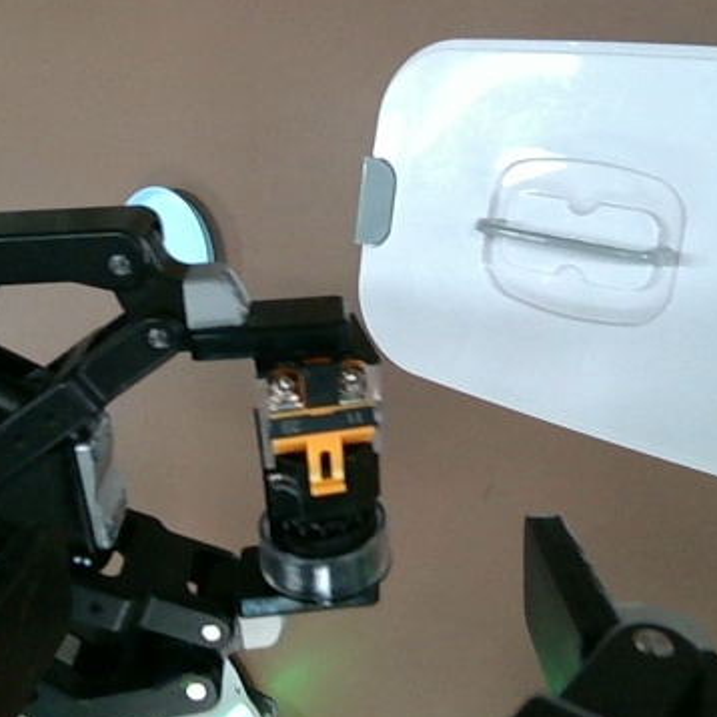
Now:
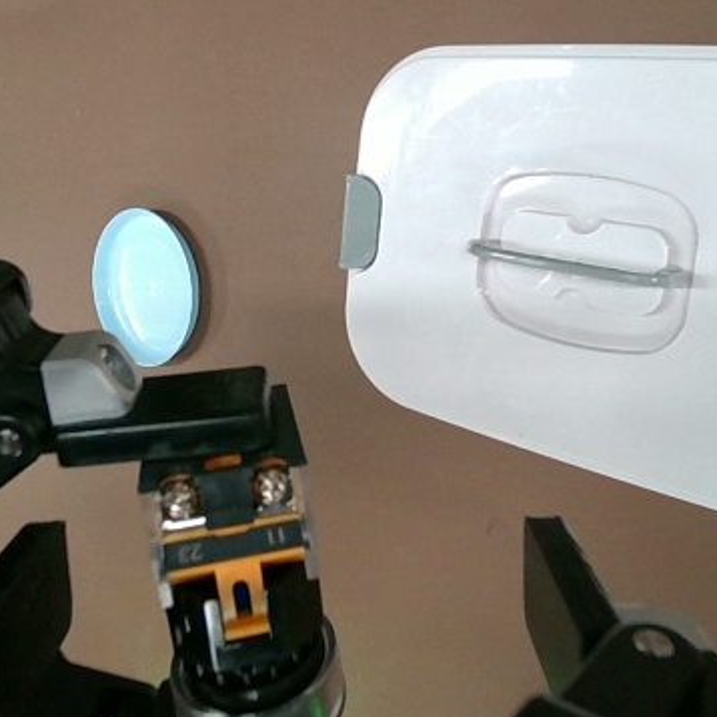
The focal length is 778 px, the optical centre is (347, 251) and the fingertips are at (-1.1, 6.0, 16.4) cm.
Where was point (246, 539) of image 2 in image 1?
[332, 418]
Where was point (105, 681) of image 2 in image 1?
[199, 547]
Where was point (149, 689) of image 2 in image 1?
[233, 556]
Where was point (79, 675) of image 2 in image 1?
[179, 542]
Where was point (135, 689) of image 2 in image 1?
[222, 555]
